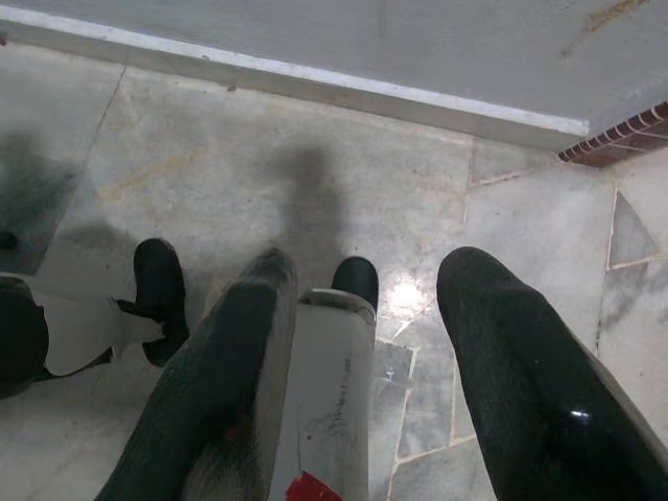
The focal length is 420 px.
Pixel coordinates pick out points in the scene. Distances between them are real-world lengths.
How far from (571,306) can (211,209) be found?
56.7 cm

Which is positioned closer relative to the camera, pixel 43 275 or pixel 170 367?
pixel 170 367

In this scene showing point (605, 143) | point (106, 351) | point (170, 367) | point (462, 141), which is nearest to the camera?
point (170, 367)

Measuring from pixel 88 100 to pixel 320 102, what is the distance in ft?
1.23

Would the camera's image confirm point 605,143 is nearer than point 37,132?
Yes

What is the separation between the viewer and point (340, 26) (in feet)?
1.47

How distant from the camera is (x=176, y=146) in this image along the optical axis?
66.4 centimetres

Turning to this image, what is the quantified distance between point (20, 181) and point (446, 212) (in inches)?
26.80

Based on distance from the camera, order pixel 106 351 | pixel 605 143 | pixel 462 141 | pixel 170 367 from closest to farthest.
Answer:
pixel 170 367 → pixel 106 351 → pixel 605 143 → pixel 462 141

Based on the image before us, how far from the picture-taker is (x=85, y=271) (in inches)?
26.35

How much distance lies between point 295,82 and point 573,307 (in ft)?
1.72

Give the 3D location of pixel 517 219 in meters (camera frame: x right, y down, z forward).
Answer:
(0.276, -0.040, 0.638)

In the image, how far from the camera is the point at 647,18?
13.46 inches

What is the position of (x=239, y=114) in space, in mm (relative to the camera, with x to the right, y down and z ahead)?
(-148, -206, 658)

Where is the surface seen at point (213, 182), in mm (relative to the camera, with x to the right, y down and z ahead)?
(-189, -100, 660)

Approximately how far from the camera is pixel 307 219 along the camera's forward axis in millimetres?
651

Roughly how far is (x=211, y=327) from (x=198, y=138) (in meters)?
0.65

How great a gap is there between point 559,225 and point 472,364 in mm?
640

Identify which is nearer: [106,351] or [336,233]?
[106,351]

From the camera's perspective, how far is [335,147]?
0.65m

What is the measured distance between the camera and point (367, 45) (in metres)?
0.47

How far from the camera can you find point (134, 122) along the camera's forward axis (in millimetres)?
669

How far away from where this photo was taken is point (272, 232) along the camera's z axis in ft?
2.15
